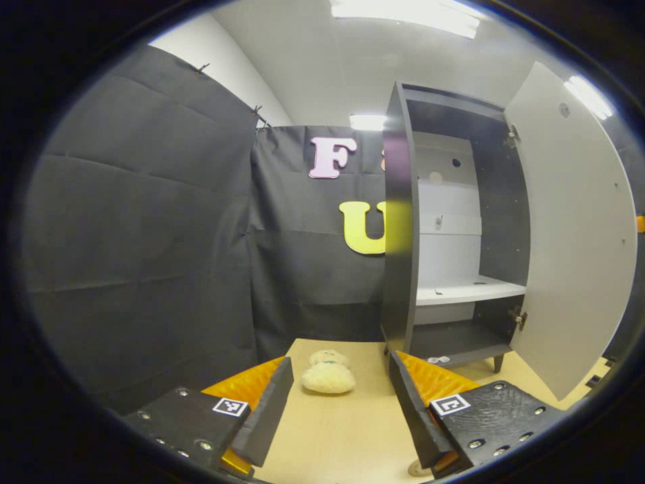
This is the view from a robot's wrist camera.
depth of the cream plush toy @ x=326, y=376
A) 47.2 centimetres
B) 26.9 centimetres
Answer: A
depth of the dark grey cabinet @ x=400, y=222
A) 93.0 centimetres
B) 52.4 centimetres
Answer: B
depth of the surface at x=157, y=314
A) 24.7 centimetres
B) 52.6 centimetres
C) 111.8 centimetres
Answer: B
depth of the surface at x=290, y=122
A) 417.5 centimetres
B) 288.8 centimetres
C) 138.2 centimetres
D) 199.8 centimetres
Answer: B
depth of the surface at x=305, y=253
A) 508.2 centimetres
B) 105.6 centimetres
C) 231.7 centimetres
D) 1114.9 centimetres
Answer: B
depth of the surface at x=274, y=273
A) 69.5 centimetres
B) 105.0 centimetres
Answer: B
